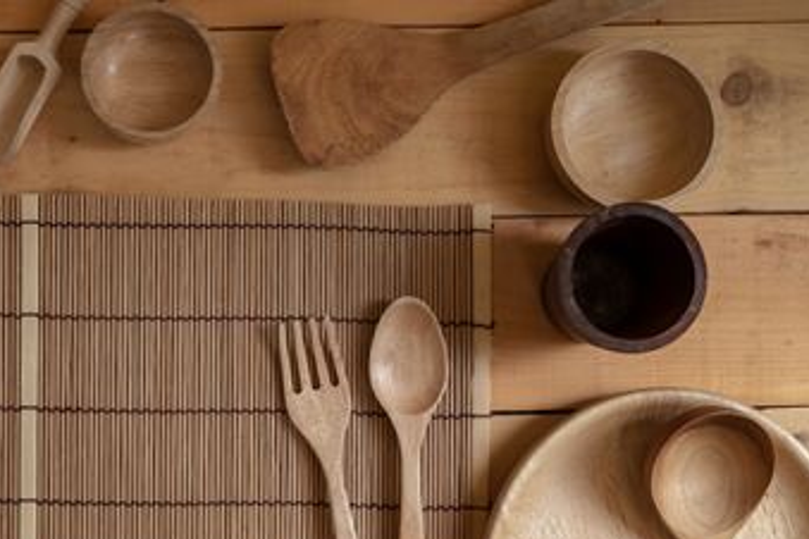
What distance is the point at column 378, row 227 from the camera at?
=> In camera coordinates, the point at column 378, row 227 has a depth of 101.5 centimeters.
Using depth, how far is the wooden fork at column 330, row 449 from the wooden spoon at column 409, row 416?
=> Straight-line distance, the wooden fork at column 330, row 449 to the wooden spoon at column 409, row 416: 5.0 centimeters.
Range to the bamboo placemat?
=> By my estimate, the bamboo placemat is 101.1 centimeters from the camera.
How far is the point at column 538, row 46 from me, looking through this camera?
=> The point at column 538, row 46 has a depth from the camera of 99.6 centimeters.
